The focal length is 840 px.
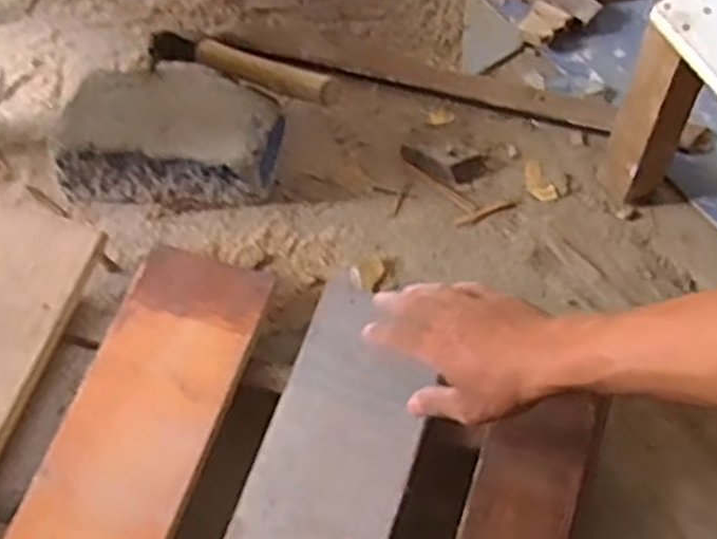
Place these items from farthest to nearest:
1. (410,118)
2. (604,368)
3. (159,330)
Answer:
(410,118) > (159,330) > (604,368)

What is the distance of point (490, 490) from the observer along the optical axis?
23.92 inches

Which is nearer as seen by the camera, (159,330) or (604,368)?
(604,368)

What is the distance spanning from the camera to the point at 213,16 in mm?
916

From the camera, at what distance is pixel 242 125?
29.94 inches

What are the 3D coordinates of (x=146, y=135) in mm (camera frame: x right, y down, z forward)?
(-194, -123, 766)

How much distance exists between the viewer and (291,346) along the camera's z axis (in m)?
0.738

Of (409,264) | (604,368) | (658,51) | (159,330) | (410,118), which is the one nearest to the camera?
(604,368)

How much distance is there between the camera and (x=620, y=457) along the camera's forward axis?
25.87 inches

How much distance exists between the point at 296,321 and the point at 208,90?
239 millimetres

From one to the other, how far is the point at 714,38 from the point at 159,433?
0.497 meters

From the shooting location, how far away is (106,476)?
63.4cm

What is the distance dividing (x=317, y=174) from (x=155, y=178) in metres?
0.154

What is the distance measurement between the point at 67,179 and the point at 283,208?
20.9cm

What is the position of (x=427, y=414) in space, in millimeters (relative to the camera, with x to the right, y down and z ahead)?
(50, 105, 609)

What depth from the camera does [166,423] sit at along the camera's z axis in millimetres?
649

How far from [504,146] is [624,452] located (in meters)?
0.311

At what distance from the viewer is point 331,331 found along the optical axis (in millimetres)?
669

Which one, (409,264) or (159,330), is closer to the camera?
(159,330)

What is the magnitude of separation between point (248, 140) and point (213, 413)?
247mm

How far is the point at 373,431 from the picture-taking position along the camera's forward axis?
634 millimetres

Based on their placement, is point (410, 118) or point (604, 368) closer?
point (604, 368)

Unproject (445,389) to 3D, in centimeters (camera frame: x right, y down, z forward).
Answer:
(6.2, 8.5, 59.4)
